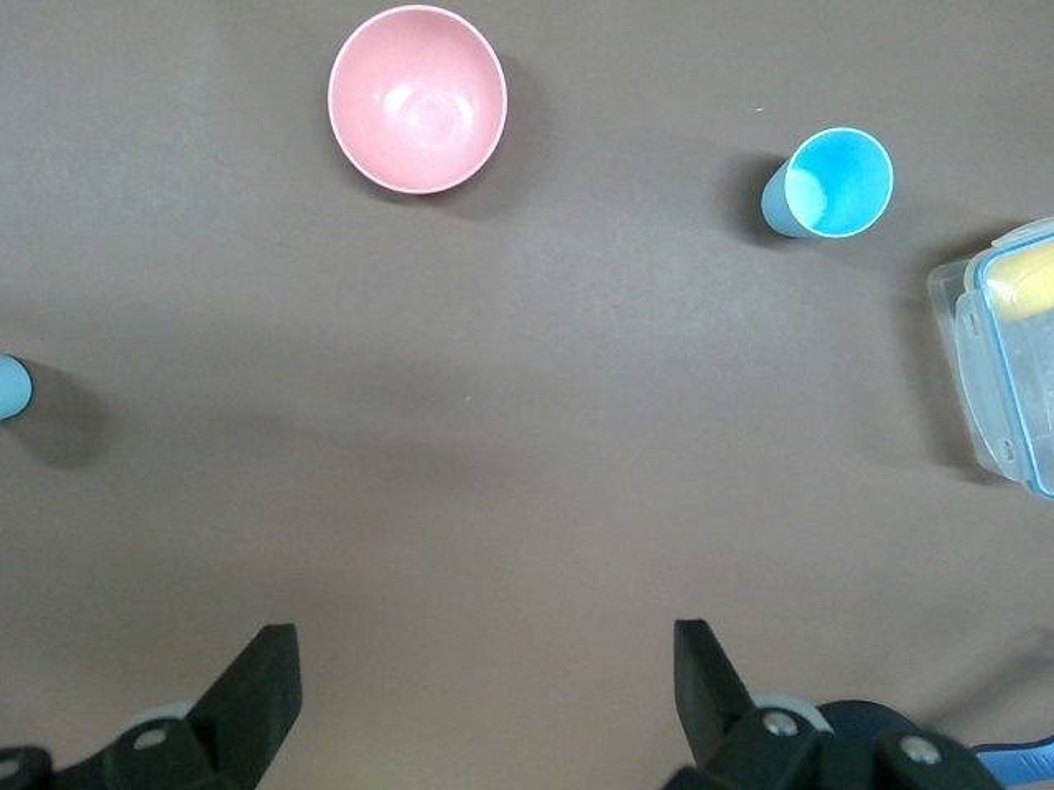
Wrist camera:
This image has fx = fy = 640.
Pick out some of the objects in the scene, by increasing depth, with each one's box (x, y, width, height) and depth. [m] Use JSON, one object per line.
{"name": "clear plastic container", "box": [929, 217, 125, 282], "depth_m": 0.465}
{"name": "blue cup", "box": [761, 128, 133, 111], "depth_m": 0.499}
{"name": "pink bowl", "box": [328, 5, 179, 189], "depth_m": 0.505}
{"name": "blue cup", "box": [0, 354, 33, 66], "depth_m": 0.534}

